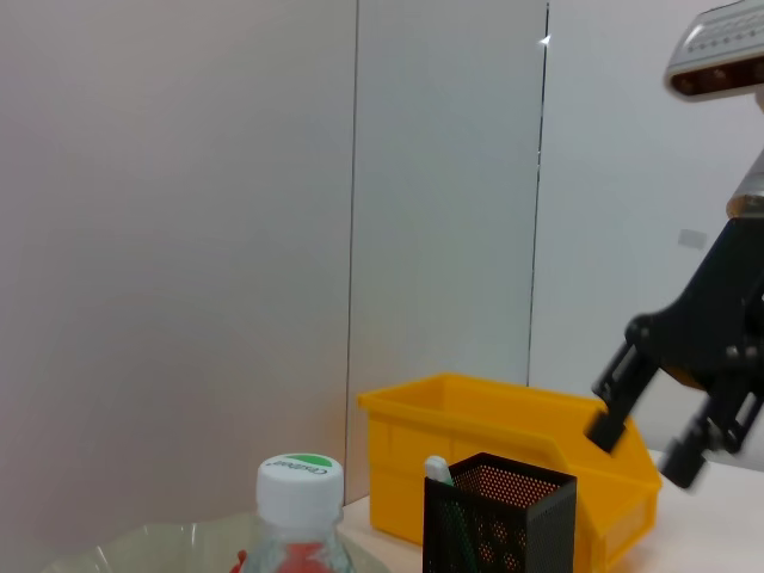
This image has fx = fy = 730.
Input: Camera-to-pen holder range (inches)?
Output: Roughly 16.6 inches.
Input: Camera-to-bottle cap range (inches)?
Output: Roughly 9.9 inches.
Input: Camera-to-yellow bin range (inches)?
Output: Roughly 21.0 inches.
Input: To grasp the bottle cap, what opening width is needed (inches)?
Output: Roughly 1.2 inches.
